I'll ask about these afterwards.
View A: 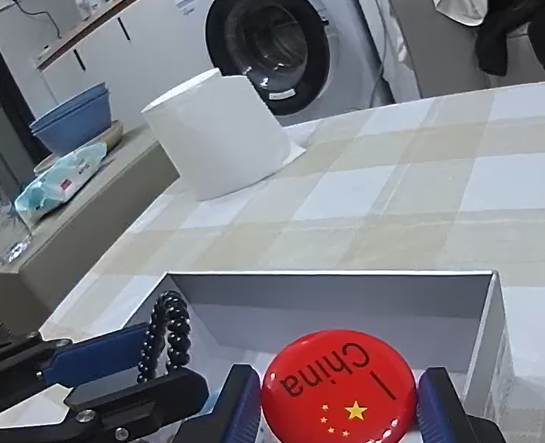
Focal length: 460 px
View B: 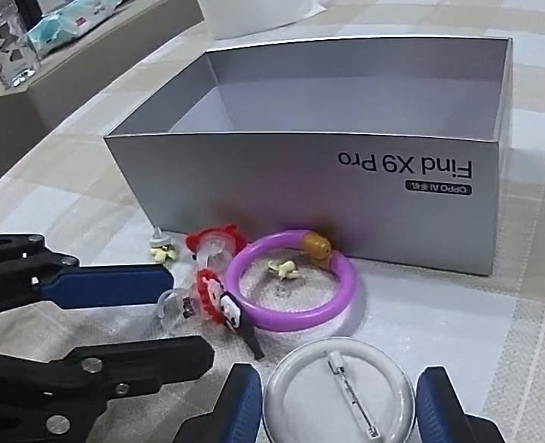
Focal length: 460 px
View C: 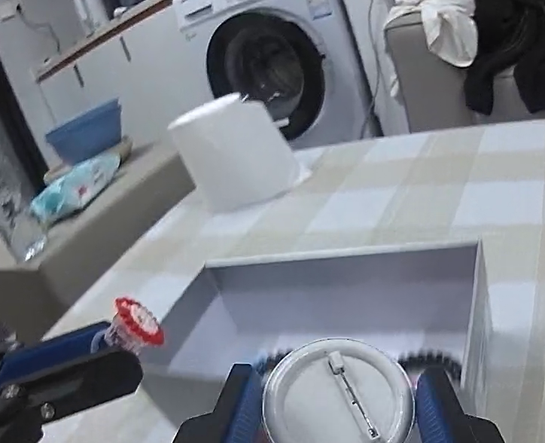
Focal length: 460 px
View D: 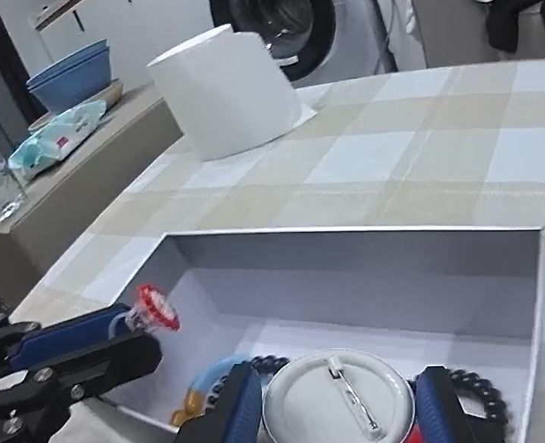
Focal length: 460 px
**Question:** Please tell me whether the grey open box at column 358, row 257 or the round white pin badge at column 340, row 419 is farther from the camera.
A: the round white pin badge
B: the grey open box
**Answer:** B

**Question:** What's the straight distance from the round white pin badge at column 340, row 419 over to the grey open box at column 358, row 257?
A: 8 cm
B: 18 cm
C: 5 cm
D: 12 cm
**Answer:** A

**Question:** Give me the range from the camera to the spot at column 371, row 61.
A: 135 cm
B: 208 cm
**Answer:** A

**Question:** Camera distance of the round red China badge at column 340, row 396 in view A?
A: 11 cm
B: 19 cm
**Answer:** A

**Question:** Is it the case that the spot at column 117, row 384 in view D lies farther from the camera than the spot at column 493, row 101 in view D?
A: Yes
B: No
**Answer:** B

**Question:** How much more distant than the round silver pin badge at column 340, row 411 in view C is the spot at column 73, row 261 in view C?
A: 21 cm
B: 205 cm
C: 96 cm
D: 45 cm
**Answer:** D

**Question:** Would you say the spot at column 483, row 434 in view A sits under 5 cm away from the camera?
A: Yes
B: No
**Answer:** B

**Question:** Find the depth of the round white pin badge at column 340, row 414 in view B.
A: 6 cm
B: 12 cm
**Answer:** B

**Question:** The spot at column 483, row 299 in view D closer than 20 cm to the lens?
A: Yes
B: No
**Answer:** A

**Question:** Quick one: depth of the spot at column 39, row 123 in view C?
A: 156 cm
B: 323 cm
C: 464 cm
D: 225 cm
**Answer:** D

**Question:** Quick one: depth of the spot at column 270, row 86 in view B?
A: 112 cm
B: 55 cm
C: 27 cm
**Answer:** C

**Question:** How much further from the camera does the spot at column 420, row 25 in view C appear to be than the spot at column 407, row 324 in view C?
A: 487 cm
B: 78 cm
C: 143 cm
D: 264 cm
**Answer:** B

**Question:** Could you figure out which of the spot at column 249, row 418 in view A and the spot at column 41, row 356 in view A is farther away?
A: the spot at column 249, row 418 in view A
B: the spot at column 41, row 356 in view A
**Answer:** B

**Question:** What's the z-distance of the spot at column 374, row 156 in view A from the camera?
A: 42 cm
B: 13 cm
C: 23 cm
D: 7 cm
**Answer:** A

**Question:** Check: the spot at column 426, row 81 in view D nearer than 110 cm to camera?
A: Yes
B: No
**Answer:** A

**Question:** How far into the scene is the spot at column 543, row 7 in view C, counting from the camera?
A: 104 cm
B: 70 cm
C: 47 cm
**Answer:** A

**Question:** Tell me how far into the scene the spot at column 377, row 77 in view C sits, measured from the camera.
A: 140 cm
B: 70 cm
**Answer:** A

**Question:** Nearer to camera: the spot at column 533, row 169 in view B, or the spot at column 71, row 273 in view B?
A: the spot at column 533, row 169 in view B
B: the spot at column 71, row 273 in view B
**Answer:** B

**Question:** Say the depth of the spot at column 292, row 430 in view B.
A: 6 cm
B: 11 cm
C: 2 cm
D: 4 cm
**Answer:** B

